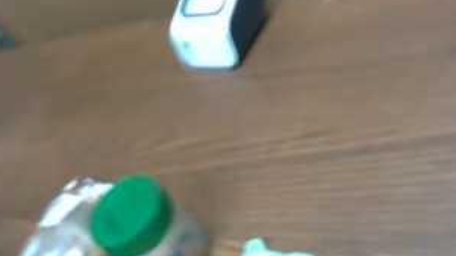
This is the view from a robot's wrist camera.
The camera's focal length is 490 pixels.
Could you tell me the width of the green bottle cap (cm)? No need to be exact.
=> 6 centimeters
